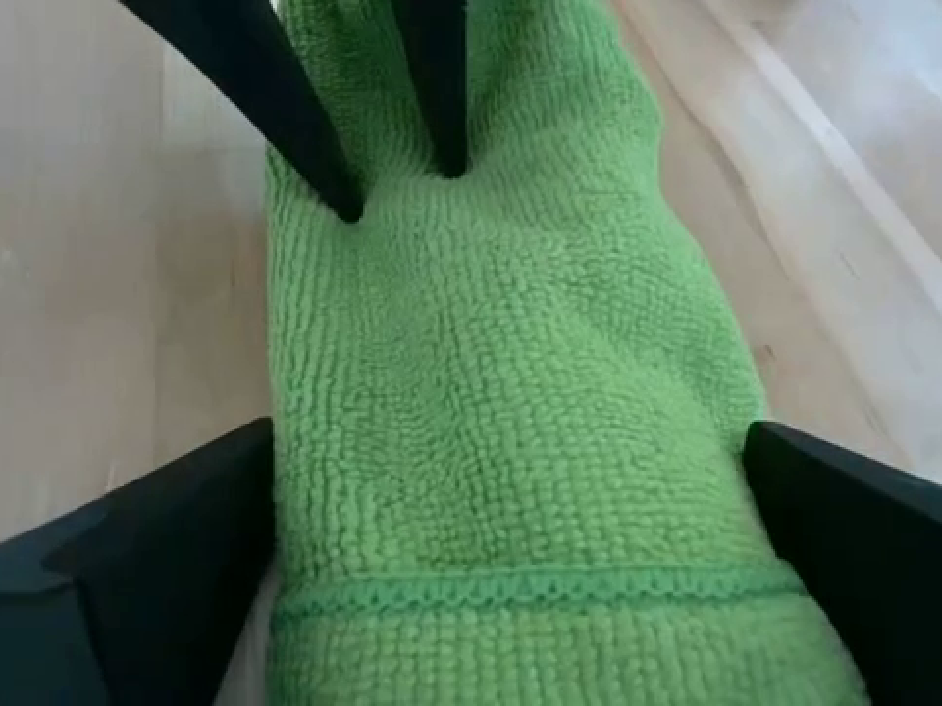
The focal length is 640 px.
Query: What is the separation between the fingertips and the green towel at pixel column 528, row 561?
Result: Roughly 2.8 centimeters.
